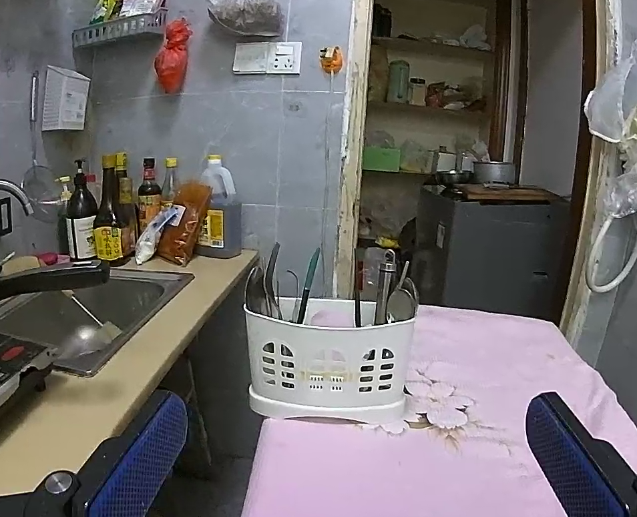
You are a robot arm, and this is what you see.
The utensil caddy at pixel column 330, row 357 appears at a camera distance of 418mm.
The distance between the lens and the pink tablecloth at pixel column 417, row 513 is 314mm.
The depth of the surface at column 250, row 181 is 1038mm.
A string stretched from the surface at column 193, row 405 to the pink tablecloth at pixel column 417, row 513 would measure 900mm.
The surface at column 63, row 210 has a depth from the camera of 900mm.
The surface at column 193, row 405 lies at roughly 1076mm from the camera.
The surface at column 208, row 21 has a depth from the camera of 925mm.
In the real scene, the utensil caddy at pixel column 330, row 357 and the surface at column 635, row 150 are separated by 942mm, point to point.
